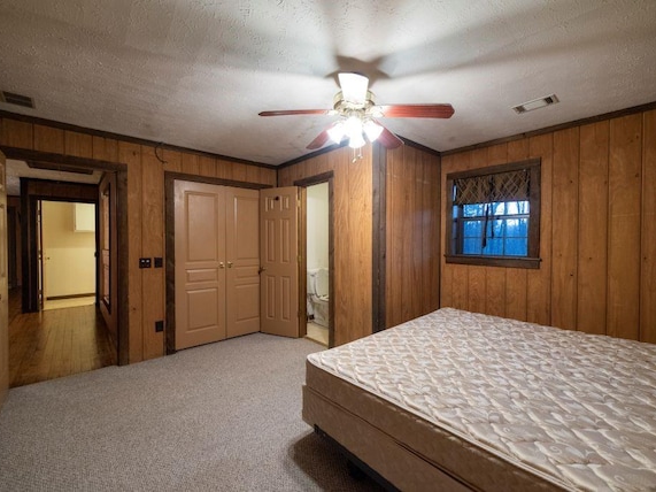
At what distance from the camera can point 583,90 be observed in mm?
2175

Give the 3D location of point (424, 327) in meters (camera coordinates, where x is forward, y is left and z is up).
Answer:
(2.43, -0.80, -0.67)

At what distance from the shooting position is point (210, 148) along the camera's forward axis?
11.6ft

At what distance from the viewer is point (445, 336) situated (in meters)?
2.21

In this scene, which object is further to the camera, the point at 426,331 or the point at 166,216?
the point at 166,216

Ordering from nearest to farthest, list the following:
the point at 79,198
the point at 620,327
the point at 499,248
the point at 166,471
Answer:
the point at 166,471
the point at 620,327
the point at 499,248
the point at 79,198

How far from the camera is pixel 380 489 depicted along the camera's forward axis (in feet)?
5.09

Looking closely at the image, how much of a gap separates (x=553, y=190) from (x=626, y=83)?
107 cm

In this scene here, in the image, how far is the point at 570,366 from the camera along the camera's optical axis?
169 centimetres

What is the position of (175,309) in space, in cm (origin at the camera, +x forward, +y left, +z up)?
(349, 178, -74)

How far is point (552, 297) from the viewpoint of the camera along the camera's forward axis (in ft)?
9.73

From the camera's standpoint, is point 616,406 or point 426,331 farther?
point 426,331

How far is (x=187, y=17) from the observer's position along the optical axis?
4.82ft

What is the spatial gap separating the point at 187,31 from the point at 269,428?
2463mm

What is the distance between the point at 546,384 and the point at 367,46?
2.02 meters

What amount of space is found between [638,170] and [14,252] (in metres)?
11.9

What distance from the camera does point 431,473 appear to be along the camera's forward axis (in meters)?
1.18

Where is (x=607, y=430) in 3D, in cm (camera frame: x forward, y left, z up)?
(112, -107, -71)

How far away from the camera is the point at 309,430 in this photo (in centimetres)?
205

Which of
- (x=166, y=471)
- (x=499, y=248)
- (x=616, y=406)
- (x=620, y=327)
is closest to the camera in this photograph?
(x=616, y=406)

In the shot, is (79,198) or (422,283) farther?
(79,198)

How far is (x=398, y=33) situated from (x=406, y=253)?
2187 mm

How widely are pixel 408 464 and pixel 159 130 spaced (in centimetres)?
337
